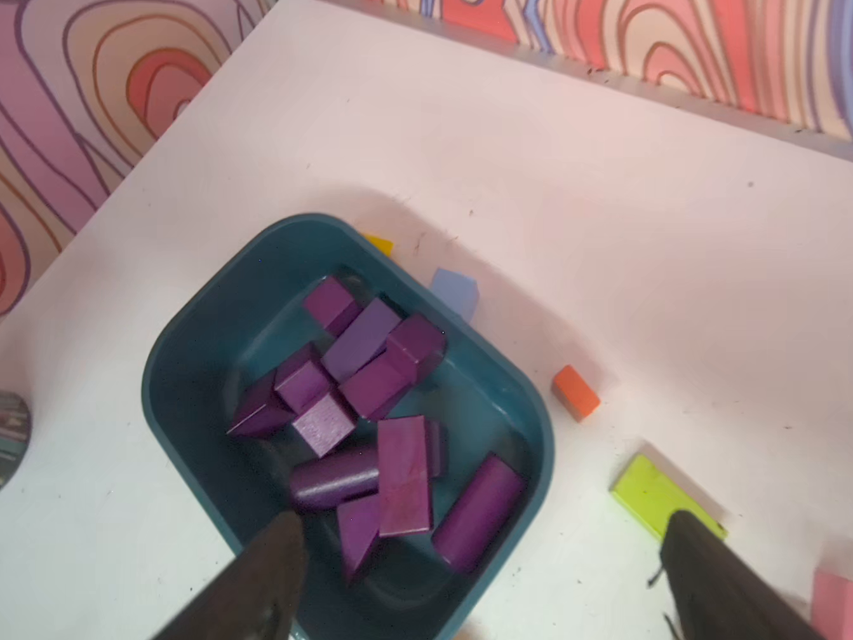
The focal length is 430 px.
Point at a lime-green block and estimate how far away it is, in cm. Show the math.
Pixel: (648, 494)
Edges: (650, 531), (684, 492)
Size in the image = √((684 − 650)² + (531 − 492)²) = 52 px
Actual size ≈ 3.0 cm
Distance from the camera = focal length × actual size / size in the image = 430 × 3.0 / 52 = 24.8 cm
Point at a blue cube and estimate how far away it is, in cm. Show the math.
Pixel: (453, 287)
Edges: (435, 271), (476, 306)
Size in the image = √((476 − 435)² + (306 − 271)²) = 54 px
Actual size ≈ 3.8 cm
Distance from the camera = focal length × actual size / size in the image = 430 × 3.8 / 54 = 30.3 cm
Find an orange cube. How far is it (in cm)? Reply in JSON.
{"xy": [572, 391], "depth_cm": 27.2}
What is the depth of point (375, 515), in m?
0.257
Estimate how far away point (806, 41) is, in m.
0.332
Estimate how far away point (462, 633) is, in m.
0.257
